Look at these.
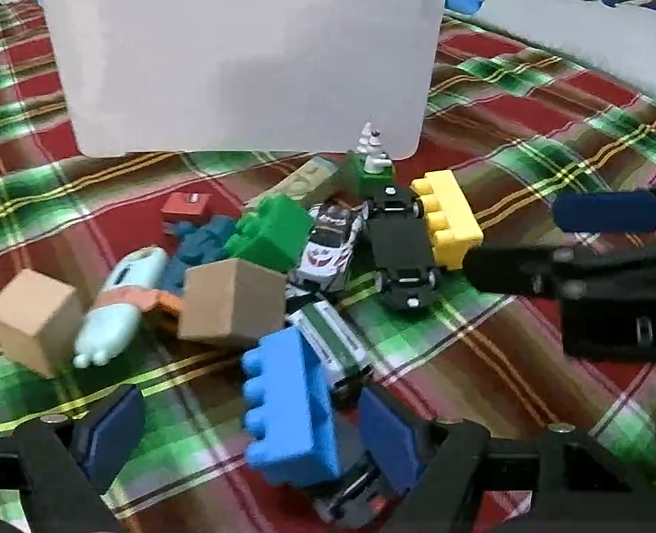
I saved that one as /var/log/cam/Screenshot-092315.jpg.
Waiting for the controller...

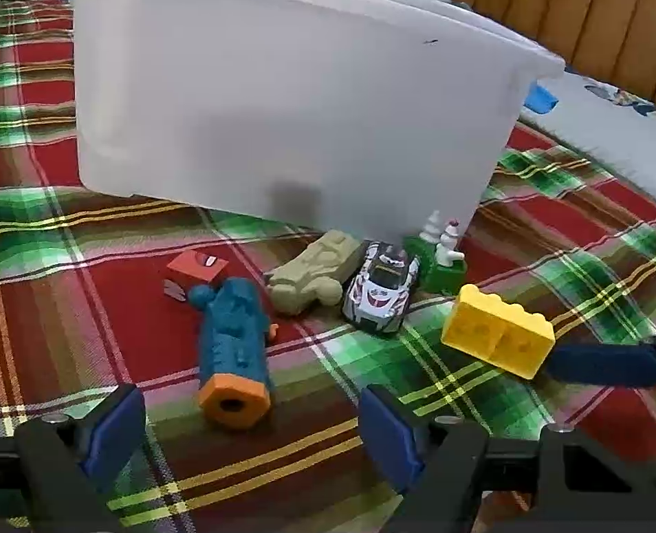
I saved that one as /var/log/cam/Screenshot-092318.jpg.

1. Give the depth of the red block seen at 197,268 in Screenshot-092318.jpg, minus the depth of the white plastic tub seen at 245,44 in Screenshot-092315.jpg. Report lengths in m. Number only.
-0.072
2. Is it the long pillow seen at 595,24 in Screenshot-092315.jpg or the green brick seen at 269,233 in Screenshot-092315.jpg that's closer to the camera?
green brick
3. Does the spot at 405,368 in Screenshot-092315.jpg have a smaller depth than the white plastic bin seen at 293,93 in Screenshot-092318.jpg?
yep
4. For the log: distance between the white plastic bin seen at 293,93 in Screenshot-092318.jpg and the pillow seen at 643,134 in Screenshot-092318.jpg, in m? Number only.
0.554
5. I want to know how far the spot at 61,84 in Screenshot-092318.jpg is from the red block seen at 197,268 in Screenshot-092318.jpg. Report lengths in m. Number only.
0.348
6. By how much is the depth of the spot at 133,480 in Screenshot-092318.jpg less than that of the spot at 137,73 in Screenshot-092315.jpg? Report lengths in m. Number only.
0.138
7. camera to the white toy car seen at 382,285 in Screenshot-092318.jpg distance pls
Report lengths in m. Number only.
0.228
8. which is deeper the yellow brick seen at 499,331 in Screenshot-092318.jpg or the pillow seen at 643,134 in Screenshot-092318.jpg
pillow
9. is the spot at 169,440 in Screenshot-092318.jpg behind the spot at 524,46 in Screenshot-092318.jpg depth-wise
nope
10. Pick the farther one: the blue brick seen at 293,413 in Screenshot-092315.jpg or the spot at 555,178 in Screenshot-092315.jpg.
spot at 555,178 in Screenshot-092315.jpg
